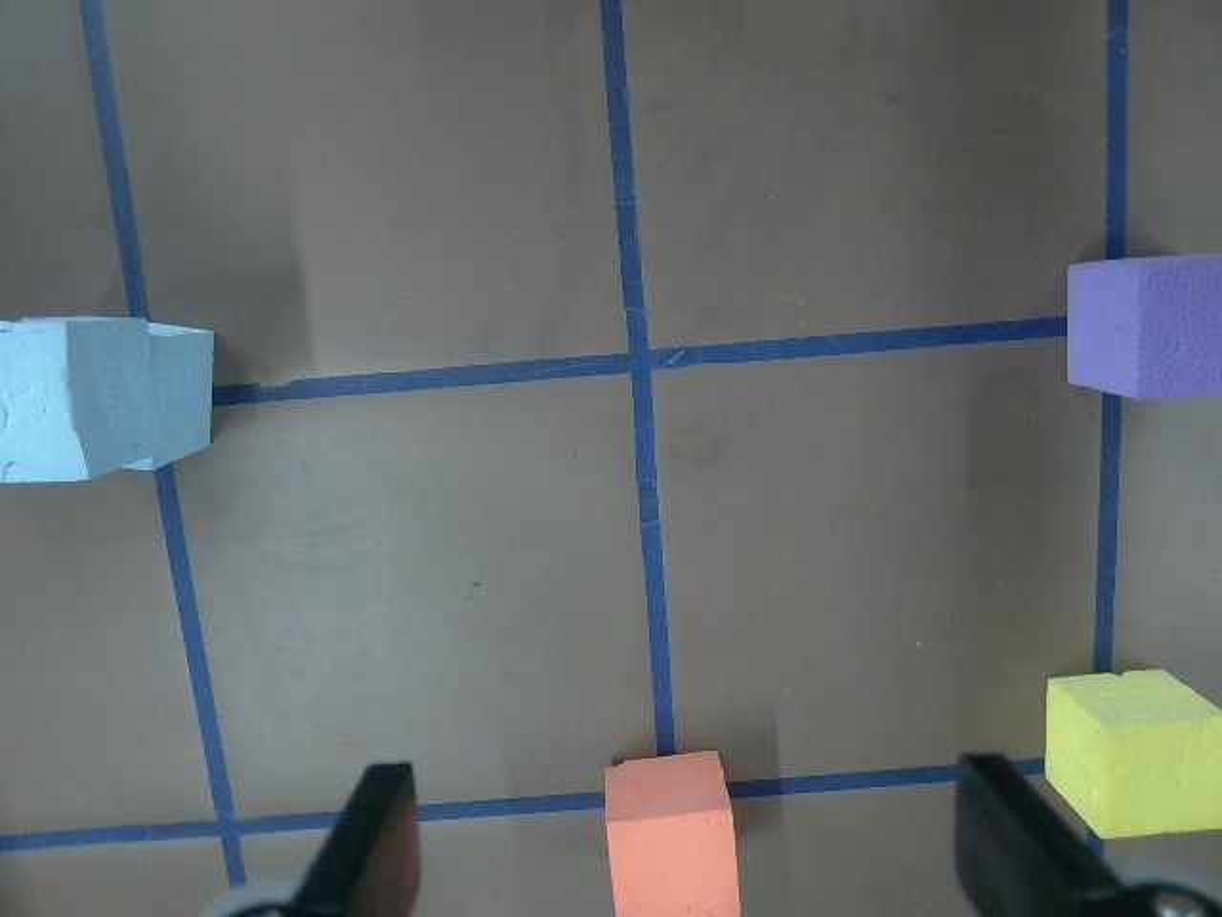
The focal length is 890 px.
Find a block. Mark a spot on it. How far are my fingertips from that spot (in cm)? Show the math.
Where the fingertips would meet: pixel (680, 778), depth: about 16.0 cm
Block: pixel (1135, 736), depth: about 41.8 cm
Forward = object depth - fingertip depth = 41.8 - 16.0 = 25.8 cm
Right of the fingertips: about 23.4 cm
Down from the fingertips: about 7.4 cm
Total distance = sqrt(forward^2 + right^2 + down^2) = sqrt(25.8^2 + 23.4^2 + 7.4^2) = 35.6 cm
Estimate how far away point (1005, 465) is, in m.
0.453
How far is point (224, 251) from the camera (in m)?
0.432
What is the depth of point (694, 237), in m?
0.431
